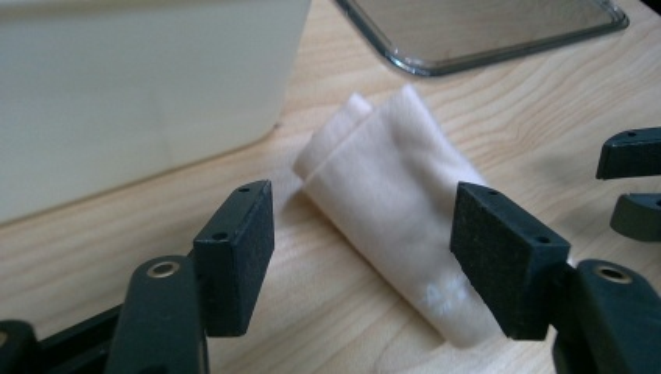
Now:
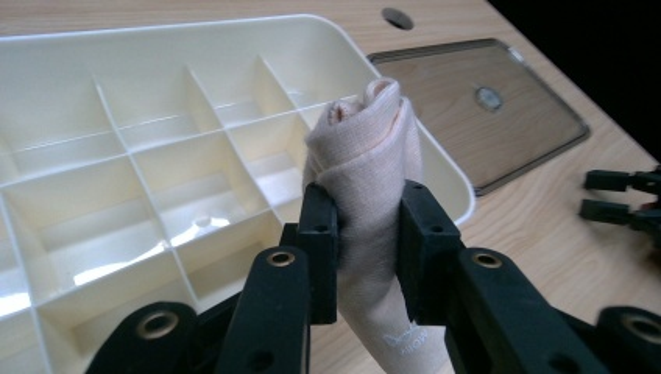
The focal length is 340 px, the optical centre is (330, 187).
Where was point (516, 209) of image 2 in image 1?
[498, 103]
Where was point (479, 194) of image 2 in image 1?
[433, 74]
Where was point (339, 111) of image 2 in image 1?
moved
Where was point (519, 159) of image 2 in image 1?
[511, 42]
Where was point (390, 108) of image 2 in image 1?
moved
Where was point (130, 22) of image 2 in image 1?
out of view
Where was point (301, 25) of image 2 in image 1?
out of view
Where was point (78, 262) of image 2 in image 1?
out of view
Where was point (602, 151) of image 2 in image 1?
[646, 48]
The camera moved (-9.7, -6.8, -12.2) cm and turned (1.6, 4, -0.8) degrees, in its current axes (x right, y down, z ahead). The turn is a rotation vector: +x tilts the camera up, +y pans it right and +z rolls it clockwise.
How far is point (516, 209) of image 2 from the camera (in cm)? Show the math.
Same point in image 1: (498, 103)
Lens distortion: small
With the camera's turn undone = (498, 103) rotated by (-1.6, -4, 0.8) degrees = (470, 118)
Shift in y = 118 - 209 = -91 px
Pixels from centre = 118 - 187 = -69 px
Depth = (focal length * move down - pixels from centre * move ahead) / shift = (340 * (-6.8) - (-69) * (-12.2)) / (-91) = (-2312 - 841.8) / (-91) = -3153.8 / (-91) = 34.7 cm
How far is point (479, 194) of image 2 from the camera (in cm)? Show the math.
Same point in image 1: (433, 74)
Lens distortion: small
With the camera's turn undone = (433, 74) rotated by (-1.6, -4, 0.8) degrees = (408, 88)
Shift in y = 88 - 194 = -106 px
Pixels from centre = 88 - 187 = -99 px
Depth = (focal length * move down - pixels from centre * move ahead) / shift = (340 * (-6.8) - (-99) * (-12.2)) / (-106) = (-2312 - 1207.8) / (-106) = -3519.8 / (-106) = 33.2 cm
